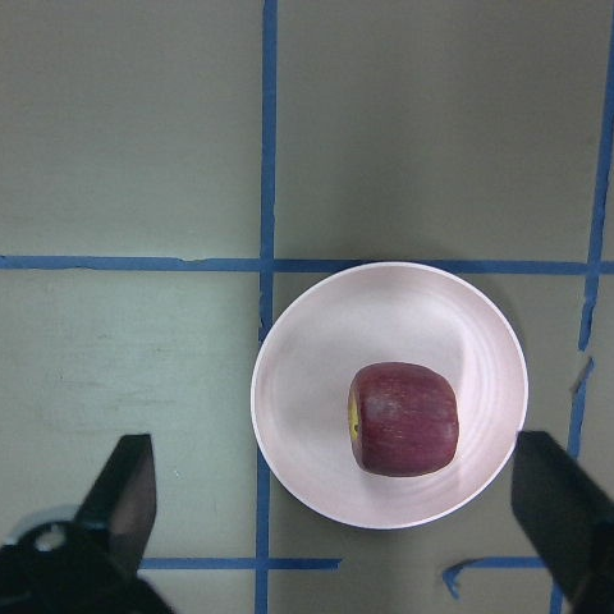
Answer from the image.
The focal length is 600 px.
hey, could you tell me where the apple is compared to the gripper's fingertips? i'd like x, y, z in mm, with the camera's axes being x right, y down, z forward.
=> (59, 27, 214)
